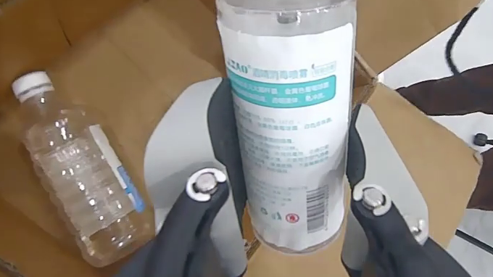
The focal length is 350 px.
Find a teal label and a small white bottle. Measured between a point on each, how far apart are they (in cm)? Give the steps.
Teal label: pixel (317, 91), depth ≈ 10.0 cm
Small white bottle: pixel (288, 17), depth ≈ 8.8 cm
Difference across the image ≈ 2.0 cm
Depth difference = 10.0 − 8.8 = 1.2 cm
Distance = √(difference across the image² + depth difference²) = √(2.0² + 1.2²) = 2.3 cm
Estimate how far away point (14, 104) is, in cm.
32.3
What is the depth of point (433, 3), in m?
0.29
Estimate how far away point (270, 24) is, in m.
0.09
